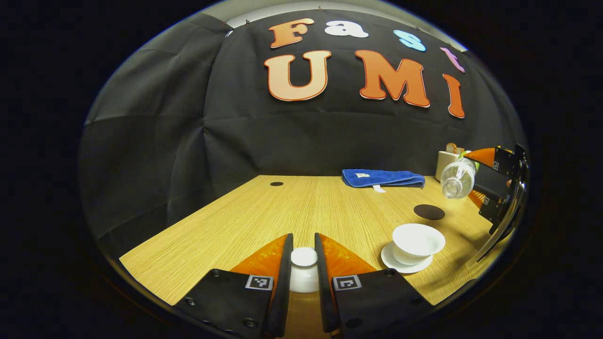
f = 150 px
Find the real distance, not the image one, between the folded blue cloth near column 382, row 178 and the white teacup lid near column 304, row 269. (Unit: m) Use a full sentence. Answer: The folded blue cloth near column 382, row 178 and the white teacup lid near column 304, row 269 sit about 0.581 metres from each other.
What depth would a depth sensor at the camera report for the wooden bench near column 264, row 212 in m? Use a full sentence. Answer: The wooden bench near column 264, row 212 lies at roughly 0.379 metres from the camera.
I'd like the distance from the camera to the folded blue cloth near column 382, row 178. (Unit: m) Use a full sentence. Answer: Seen from the camera, the folded blue cloth near column 382, row 178 lies at a depth of 0.564 metres.
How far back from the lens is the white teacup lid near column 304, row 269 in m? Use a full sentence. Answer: The camera is separated from the white teacup lid near column 304, row 269 by 0.092 metres.
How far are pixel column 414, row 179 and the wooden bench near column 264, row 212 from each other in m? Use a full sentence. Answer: The vector from pixel column 414, row 179 to the wooden bench near column 264, row 212 has a length of 0.574 metres.
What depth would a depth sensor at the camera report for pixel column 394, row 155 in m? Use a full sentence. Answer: Pixel column 394, row 155 has a depth from the camera of 0.606 metres.
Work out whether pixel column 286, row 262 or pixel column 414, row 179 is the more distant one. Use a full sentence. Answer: Comparing pixel column 414, row 179 and pixel column 286, row 262, the more distant object is pixel column 414, row 179.
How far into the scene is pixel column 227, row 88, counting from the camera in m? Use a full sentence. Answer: Pixel column 227, row 88 sits 0.563 metres from the camera.
